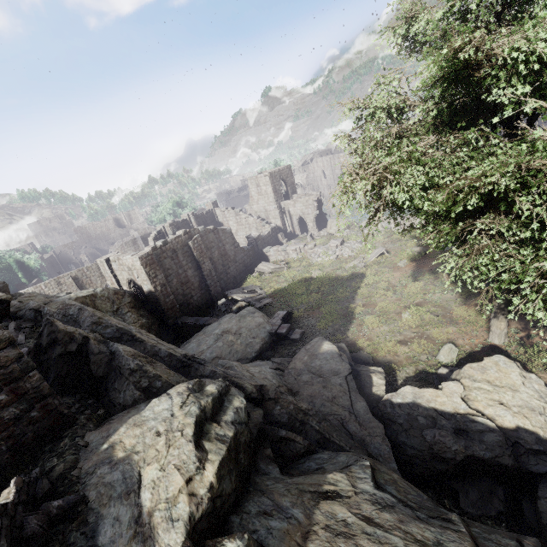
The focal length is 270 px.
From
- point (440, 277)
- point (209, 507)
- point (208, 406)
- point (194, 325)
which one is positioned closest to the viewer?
point (209, 507)

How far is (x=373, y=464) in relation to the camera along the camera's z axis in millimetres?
5414

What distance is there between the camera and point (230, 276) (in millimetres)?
28922

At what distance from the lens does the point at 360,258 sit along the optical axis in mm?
24000

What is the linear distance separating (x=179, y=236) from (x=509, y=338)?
2253 centimetres

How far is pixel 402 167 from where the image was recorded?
679cm

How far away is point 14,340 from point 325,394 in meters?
8.97

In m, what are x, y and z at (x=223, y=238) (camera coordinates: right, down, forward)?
(-5.16, -3.66, 28.23)

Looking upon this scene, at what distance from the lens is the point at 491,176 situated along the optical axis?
18.9 ft

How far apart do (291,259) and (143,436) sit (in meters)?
26.6

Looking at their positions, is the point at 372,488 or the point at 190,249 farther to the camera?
the point at 190,249

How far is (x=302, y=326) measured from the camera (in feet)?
59.2

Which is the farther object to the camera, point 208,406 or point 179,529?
point 208,406

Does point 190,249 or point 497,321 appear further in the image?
point 190,249

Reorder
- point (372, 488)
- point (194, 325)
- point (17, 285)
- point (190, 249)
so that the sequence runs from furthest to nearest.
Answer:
point (17, 285) > point (190, 249) > point (194, 325) > point (372, 488)

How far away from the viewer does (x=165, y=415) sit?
218 inches

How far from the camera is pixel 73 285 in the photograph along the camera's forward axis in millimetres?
36281

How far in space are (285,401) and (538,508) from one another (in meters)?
6.13

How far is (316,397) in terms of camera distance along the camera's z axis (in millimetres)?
10031

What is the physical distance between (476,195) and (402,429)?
7.06 m

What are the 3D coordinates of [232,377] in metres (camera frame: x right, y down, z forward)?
(-1.21, 3.08, 8.12)

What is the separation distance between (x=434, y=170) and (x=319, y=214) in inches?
1389

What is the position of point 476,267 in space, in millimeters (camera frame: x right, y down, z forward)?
(5532, -175, 7453)
